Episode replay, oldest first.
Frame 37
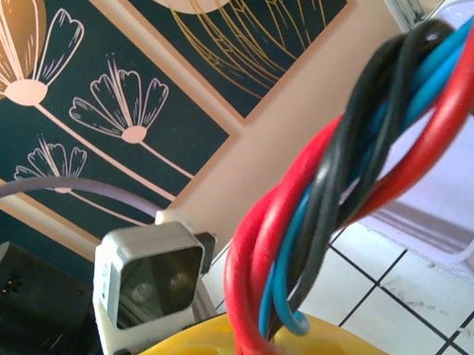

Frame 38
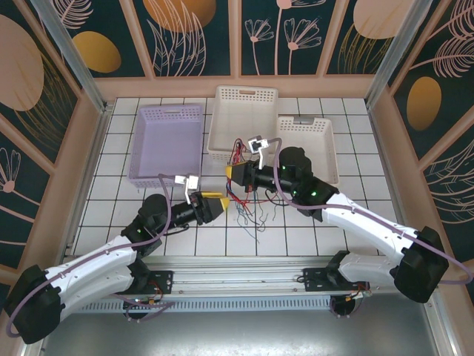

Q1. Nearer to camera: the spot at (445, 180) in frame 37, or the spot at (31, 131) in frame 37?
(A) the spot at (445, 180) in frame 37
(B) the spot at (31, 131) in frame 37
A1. (A)

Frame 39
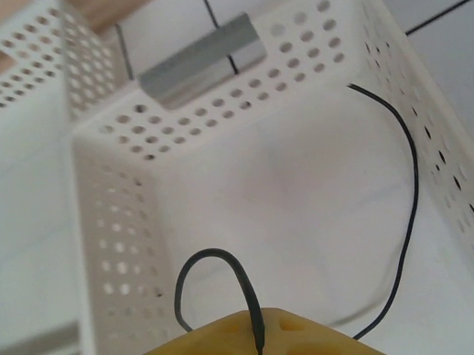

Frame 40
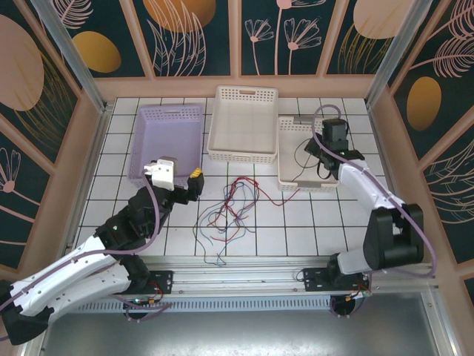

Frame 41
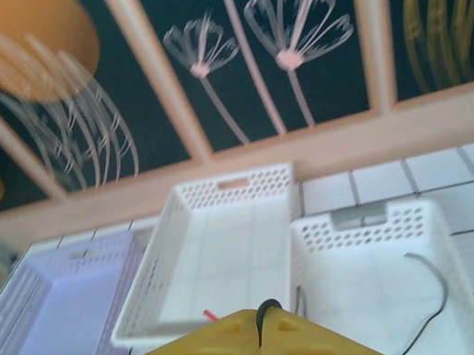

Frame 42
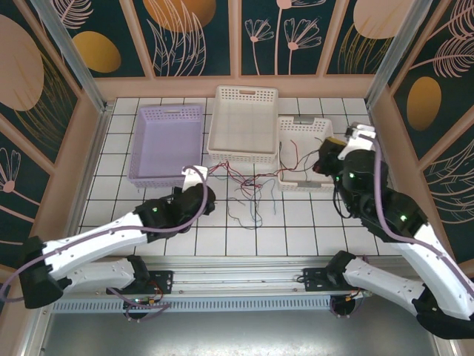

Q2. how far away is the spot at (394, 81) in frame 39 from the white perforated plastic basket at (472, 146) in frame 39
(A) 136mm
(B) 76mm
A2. (B)

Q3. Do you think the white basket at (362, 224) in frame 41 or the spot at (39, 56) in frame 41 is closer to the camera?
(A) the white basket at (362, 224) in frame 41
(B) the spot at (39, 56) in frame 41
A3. (A)

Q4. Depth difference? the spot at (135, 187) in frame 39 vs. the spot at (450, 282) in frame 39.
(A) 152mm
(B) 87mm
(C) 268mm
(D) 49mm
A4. (B)

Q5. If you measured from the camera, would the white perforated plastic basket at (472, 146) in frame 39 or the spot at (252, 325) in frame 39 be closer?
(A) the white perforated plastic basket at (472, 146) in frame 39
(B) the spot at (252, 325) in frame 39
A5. (B)

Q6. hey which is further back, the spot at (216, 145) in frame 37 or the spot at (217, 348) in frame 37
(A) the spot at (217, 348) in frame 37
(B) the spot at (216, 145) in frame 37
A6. (B)

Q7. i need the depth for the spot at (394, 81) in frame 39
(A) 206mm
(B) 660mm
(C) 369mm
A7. (A)

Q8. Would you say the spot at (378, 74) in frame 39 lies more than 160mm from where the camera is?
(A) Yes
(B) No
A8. (A)

